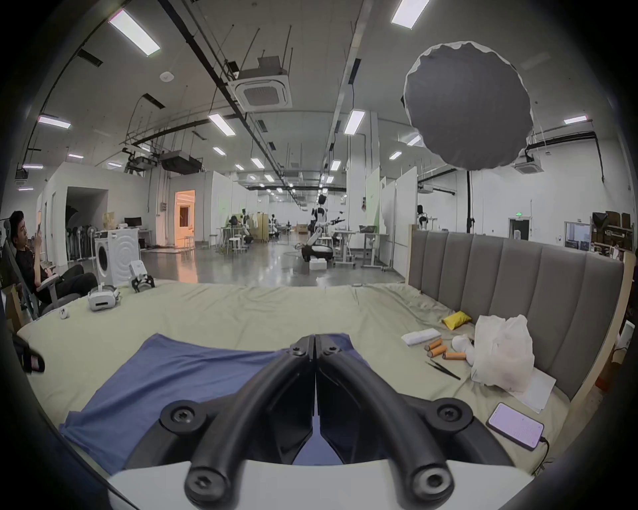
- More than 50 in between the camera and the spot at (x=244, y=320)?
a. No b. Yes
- a
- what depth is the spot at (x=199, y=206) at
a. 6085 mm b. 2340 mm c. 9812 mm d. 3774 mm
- a
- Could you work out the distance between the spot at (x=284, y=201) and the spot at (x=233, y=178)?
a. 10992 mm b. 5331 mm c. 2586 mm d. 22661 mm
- c
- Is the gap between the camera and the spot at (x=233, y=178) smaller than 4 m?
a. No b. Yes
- a
